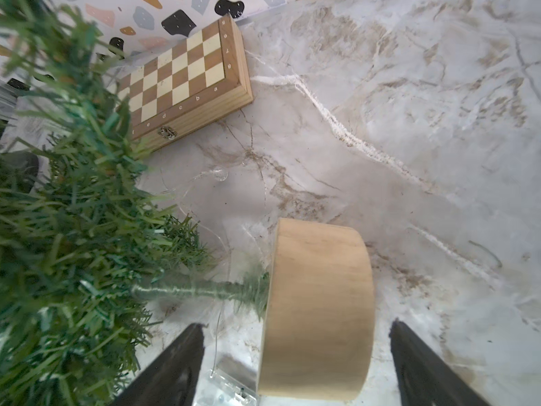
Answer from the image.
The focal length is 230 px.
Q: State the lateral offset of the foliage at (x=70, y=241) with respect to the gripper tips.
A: Something like 10.6 cm left.
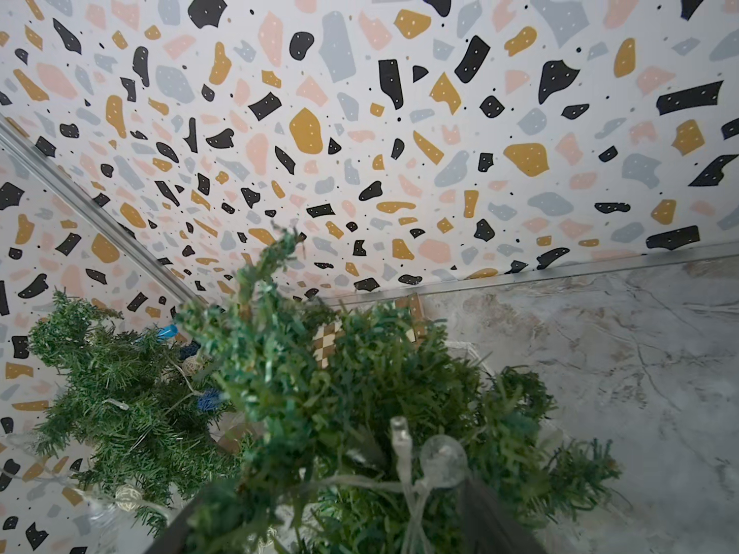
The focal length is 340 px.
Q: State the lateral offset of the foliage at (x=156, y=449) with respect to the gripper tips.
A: Something like 23.6 cm left.
